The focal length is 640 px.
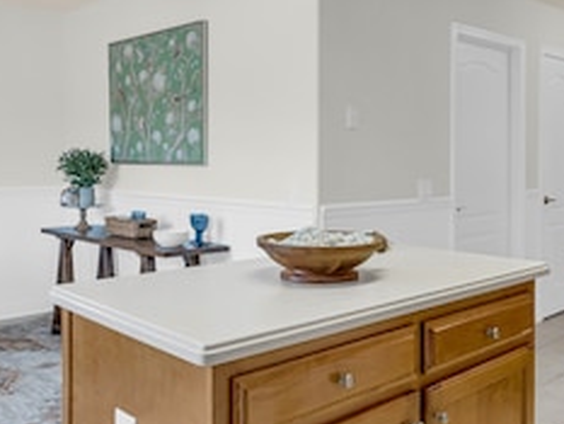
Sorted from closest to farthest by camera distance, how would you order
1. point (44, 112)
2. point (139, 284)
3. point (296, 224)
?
point (139, 284)
point (296, 224)
point (44, 112)

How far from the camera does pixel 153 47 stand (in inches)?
169

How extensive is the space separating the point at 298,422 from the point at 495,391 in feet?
2.36

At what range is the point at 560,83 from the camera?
16.1 ft

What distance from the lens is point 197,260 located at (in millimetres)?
3613

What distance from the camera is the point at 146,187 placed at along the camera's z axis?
15.0 ft

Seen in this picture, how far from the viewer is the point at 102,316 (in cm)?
145

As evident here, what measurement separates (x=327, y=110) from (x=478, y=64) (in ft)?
5.15

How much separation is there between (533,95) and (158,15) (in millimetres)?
2746

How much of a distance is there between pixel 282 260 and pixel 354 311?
0.35 metres

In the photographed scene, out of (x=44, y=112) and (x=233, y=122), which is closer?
(x=233, y=122)

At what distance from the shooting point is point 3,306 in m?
5.19

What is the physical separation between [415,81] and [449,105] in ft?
1.12

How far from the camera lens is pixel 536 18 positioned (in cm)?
458

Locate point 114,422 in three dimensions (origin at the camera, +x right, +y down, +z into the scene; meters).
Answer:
(-0.36, 0.45, 1.48)

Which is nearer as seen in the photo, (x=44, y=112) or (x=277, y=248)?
(x=277, y=248)

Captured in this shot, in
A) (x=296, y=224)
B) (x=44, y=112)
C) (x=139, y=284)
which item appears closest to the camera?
(x=139, y=284)

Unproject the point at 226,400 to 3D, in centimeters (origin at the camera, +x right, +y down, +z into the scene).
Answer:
(-9, 34, 122)

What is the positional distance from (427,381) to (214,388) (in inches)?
24.6

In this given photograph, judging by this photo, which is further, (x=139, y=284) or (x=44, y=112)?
(x=44, y=112)

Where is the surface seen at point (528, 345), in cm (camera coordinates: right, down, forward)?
(75, 39, 190)

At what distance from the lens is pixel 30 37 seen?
17.1 ft

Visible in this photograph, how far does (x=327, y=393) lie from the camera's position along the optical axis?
4.51ft
